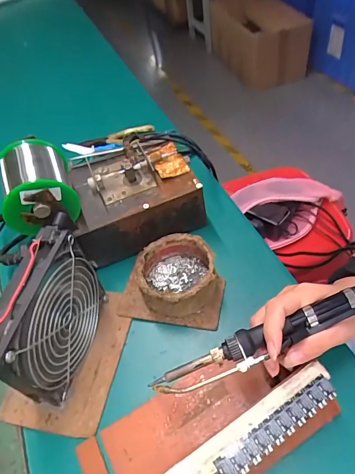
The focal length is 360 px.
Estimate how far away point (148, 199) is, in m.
0.399
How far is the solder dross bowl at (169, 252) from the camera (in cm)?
39.3
